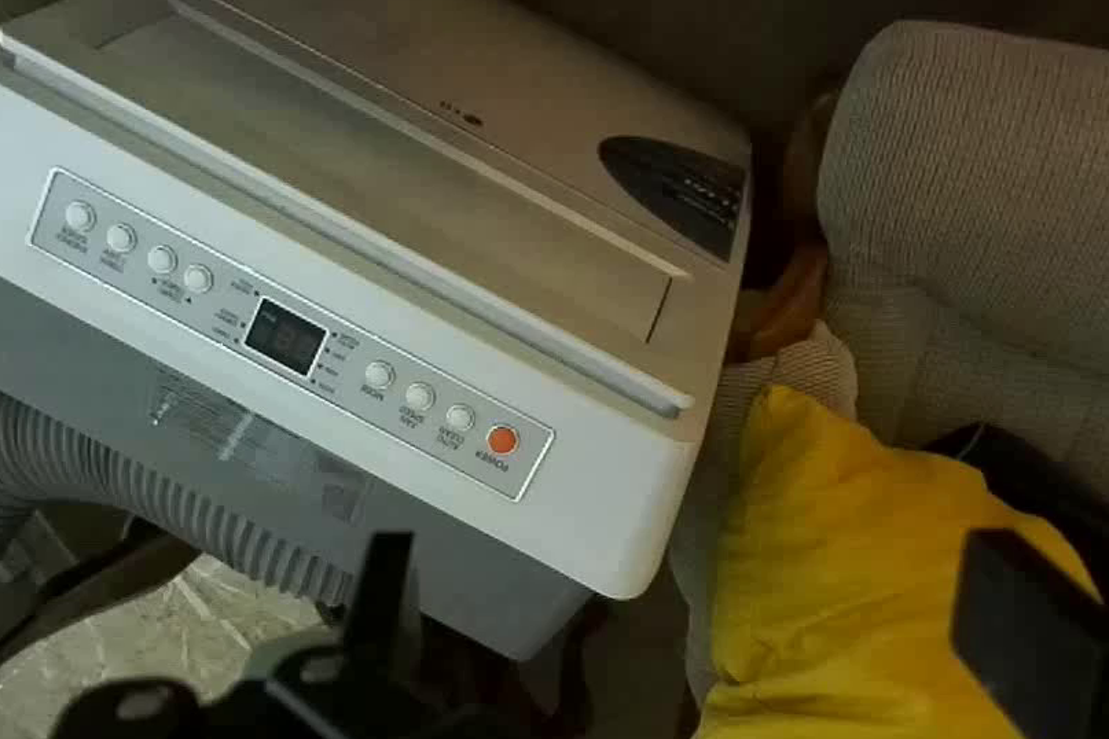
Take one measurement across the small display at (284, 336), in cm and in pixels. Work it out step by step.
True size ≈ 3.9 cm
Edge pixels: (253, 321), (316, 353)
Apparent size = √((316 - 253)² + (353 - 321)²) = 71 px
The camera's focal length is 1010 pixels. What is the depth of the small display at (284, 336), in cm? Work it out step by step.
Depth = focal length × true size / apparent size = 1010 × 3.9 / 71 = 55.5 cm
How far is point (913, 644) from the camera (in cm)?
62.5
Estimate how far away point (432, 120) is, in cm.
66.8
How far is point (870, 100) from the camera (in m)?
0.782
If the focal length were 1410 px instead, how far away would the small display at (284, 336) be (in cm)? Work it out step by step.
Depth = focal length × true size / apparent size = 1410 × 3.9 / 71 = 77.5 cm
